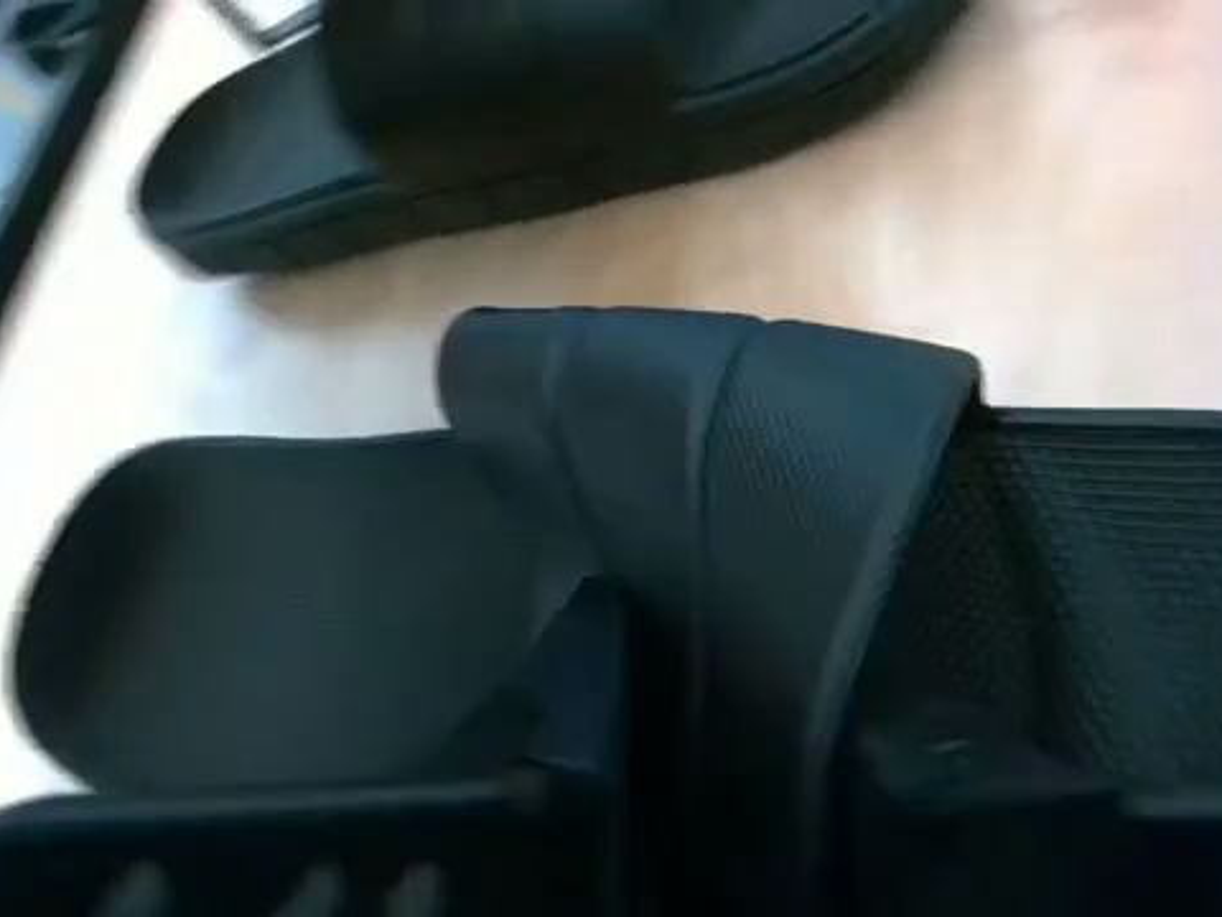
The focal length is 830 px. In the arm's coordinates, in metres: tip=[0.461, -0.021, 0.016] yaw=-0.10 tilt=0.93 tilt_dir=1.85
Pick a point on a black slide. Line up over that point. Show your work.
Black slide: pixel (454, 115)
Where the gripper would land: (686, 611)
Error right in the image ≈ -0.041 m
Error up in the image ≈ 0.108 m
Image right, in the arm's axes = (cos(yaw), sin(yaw)) = (cos(-0.10), sin(-0.10)) = (0.995, -0.100)
Image up, in the arm's axes = (-sin(yaw), cos(yaw)) = (0.100, 0.995)
Move = error right × image right + error up × image up = -0.041 × (0.995, -0.100) + 0.108 × (0.100, 0.995) = (-0.030, 0.112) m
Target = tip + move = (0.461, -0.021) + (-0.030, 0.112) = (0.431, 0.091) m
Distance to move = √((-0.030)² + 0.112²) = 0.116 m
Lined up before the move (within 0.02 m)? 0.116 ≥ 0.02, so no
